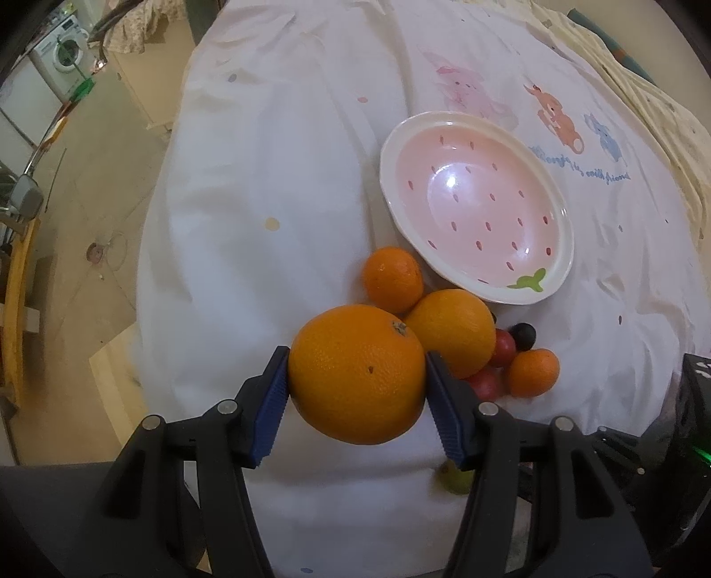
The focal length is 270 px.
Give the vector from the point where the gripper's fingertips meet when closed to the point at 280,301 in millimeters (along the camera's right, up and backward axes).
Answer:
(-48, 25, -38)

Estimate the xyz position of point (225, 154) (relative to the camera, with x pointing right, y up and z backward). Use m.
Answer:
(-0.103, 0.102, -0.179)

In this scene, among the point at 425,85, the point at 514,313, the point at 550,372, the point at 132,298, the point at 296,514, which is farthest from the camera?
the point at 132,298

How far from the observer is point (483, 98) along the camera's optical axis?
26.9 cm

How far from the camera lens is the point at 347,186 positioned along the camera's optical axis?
20.1cm

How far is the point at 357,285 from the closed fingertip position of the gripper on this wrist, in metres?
0.064

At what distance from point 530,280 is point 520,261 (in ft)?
0.087

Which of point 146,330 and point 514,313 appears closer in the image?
point 146,330

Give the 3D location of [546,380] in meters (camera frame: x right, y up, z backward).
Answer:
(0.137, -0.069, -0.155)

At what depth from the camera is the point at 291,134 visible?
198 mm

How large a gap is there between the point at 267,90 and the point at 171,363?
9.45 inches

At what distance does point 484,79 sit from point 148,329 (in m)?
0.495

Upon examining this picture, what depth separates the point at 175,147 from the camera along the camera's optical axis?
19.2cm

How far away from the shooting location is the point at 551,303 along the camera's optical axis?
0.204 meters

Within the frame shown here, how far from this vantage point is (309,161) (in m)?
0.197

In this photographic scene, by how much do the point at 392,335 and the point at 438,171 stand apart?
0.626 feet

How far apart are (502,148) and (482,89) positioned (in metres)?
0.126

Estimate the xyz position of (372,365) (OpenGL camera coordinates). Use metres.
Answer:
(0.005, -0.028, -0.094)

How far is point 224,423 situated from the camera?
65mm

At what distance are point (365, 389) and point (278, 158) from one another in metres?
0.178

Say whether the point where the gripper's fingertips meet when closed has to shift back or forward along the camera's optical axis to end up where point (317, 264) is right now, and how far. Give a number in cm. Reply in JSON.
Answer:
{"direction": "forward", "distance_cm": 4.8}

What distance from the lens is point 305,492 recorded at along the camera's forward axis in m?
0.137

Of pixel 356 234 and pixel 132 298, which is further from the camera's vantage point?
pixel 132 298

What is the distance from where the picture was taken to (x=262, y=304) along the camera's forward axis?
16.6cm

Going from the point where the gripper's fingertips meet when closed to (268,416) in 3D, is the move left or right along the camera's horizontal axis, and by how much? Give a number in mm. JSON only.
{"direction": "left", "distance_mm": 29}

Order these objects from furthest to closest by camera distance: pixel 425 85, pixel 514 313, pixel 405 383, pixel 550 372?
pixel 425 85 > pixel 514 313 > pixel 550 372 > pixel 405 383

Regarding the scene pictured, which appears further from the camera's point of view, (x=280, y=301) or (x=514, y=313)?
(x=514, y=313)
